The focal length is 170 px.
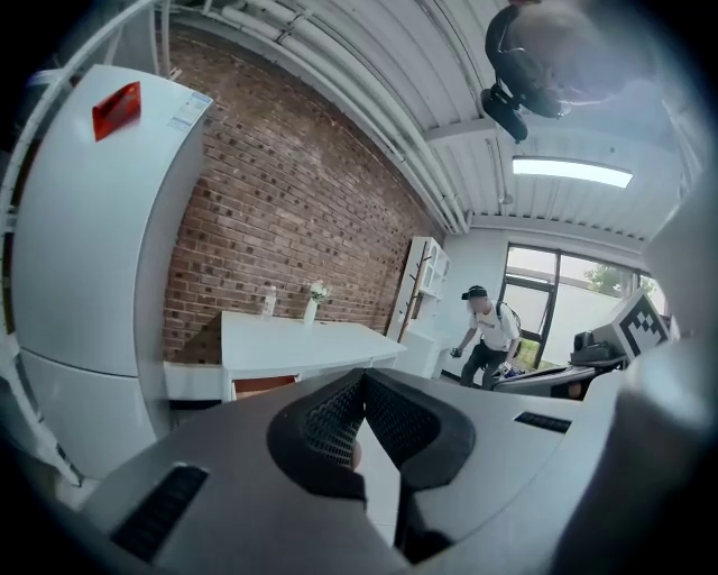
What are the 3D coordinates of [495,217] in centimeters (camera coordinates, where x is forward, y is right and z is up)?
(224.0, 223.5, 114.9)

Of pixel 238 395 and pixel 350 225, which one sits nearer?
pixel 238 395

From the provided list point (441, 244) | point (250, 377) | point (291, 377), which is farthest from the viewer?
point (441, 244)

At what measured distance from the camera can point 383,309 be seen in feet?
6.58

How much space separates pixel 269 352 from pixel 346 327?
828 mm

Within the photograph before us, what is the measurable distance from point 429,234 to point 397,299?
1247 mm

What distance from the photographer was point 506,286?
7.225 feet

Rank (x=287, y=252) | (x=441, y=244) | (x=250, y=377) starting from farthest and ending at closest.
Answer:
(x=441, y=244)
(x=287, y=252)
(x=250, y=377)

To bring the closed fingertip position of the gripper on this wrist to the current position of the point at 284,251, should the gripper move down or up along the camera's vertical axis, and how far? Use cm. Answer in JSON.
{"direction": "up", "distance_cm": 29.6}

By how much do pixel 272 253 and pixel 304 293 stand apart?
38.7 cm

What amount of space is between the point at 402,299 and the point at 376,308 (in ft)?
1.20

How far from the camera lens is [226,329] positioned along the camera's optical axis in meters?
0.67

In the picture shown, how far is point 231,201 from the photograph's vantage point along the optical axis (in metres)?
0.78

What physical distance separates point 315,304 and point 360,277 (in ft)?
2.00

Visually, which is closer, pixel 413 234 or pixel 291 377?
pixel 291 377

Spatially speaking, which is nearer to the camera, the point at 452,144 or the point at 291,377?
the point at 291,377

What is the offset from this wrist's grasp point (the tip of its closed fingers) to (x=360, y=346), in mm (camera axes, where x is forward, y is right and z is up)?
(967, -3, -341)

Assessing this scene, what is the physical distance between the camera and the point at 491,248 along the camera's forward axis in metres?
2.32

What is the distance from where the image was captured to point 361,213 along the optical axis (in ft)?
4.86

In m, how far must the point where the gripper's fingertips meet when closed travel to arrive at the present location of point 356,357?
0.86

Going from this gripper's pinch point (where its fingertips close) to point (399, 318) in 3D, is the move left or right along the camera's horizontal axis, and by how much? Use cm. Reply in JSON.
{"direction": "right", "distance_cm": 47.7}

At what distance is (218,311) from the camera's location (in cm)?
84.3

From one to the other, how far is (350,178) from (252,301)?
124.4cm

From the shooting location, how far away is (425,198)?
7.031ft

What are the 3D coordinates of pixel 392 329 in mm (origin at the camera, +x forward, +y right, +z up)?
(2040, 398, -533)

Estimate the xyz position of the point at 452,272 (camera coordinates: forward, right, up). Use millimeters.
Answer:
(2697, 1598, 248)

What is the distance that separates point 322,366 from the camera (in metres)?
0.74
